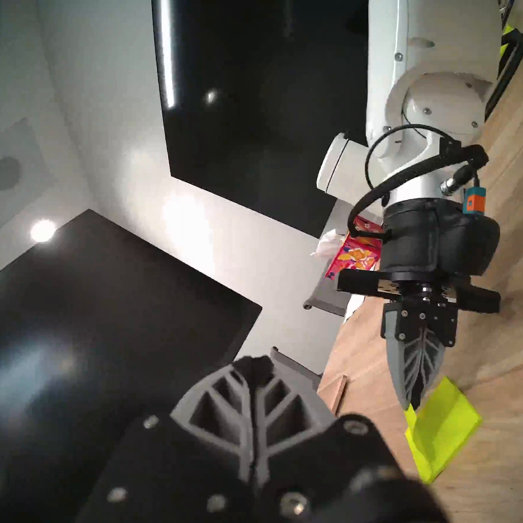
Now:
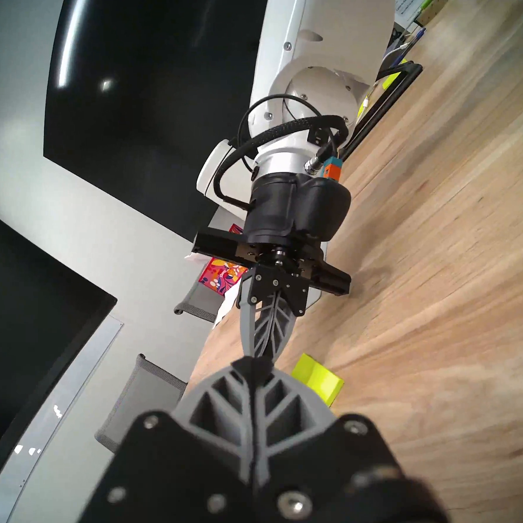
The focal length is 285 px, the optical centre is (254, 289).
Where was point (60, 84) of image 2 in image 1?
[170, 105]
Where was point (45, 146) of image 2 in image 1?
[171, 167]
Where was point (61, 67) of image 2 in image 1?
[167, 88]
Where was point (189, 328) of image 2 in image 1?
[318, 321]
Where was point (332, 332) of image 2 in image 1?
[483, 340]
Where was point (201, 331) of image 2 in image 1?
[328, 322]
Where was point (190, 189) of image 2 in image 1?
[309, 186]
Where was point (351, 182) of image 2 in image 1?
[488, 165]
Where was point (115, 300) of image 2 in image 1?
[260, 308]
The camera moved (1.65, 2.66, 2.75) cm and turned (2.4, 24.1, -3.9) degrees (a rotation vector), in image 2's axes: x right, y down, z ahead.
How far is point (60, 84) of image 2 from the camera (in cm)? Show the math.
Same point in image 1: (170, 105)
Lens distortion: too large to triangulate
Depth by eye ≈ 102.0 cm
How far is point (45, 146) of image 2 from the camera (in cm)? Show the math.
Same point in image 1: (171, 167)
Lens distortion: too large to triangulate
Depth by eye ≈ 125.5 cm
